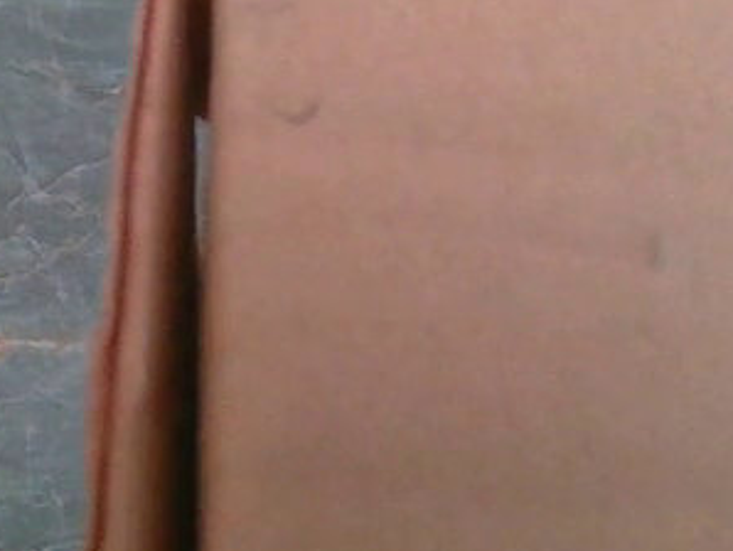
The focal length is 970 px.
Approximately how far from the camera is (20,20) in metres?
0.293

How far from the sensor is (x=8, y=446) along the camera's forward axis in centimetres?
22.7

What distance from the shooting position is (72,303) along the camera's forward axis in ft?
0.836

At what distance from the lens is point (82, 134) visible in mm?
284

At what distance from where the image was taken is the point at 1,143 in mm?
267

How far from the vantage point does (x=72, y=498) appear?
23.0cm

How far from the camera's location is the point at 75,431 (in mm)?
238

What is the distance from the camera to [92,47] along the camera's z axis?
0.997 feet

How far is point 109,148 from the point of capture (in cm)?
28.8
